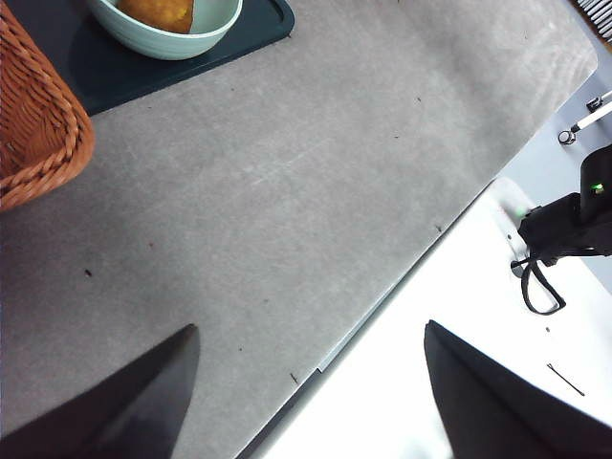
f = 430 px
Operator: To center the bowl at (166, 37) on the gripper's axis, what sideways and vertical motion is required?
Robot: left: 10.4 centimeters, then up: 9.0 centimeters
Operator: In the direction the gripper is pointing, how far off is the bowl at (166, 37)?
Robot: 23.1 centimeters
